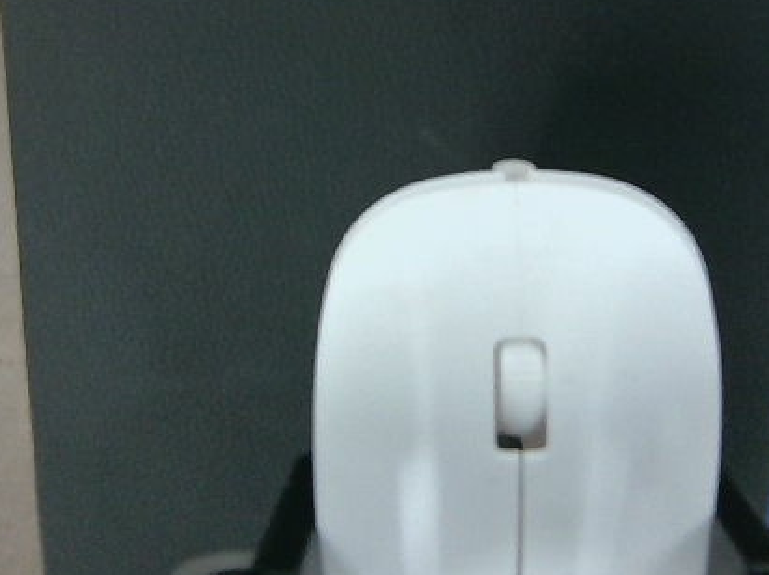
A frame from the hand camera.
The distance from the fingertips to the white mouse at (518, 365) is 5.1 centimetres.
